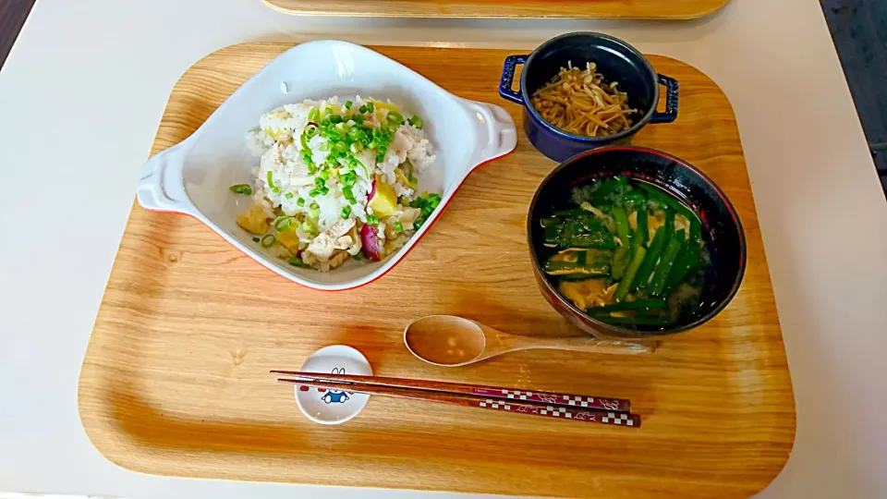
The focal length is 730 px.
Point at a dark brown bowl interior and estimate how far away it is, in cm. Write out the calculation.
Position in the image: (674, 184)
Edges: (536, 195), (745, 260)
Size in the image = √((745 − 536)² + (260 − 195)²) = 219 px
True size ≈ 13.1 cm
Depth = focal length × true size ÷ size in the image = 730 × 13.1 ÷ 219 = 43.7 cm
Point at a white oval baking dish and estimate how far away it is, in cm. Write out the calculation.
Position in the image: (320, 79)
Edges: (139, 181), (503, 109)
Size in the image = √((503 − 139)² + (181 − 109)²) = 371 px
True size ≈ 24.4 cm
Depth = focal length × true size ÷ size in the image = 730 × 24.4 ÷ 371 = 48.0 cm
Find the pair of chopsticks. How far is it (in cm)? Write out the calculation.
Position in the image: (476, 395)
Edges: (273, 373), (639, 418)
Size in the image = √((639 − 273)² + (418 − 373)²) = 369 px
True size ≈ 20.9 cm
Depth = focal length × true size ÷ size in the image = 730 × 20.9 ÷ 369 = 41.3 cm
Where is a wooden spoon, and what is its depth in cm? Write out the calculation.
Position in the image: (494, 341)
Edges: (404, 339), (655, 346)
Size in the image = √((655 − 404)² + (346 − 339)²) = 251 px
True size ≈ 15.1 cm
Depth = focal length × true size ÷ size in the image = 730 × 15.1 ÷ 251 = 43.9 cm
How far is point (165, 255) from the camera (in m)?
0.47
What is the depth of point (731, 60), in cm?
55.4
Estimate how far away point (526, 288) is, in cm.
45.8
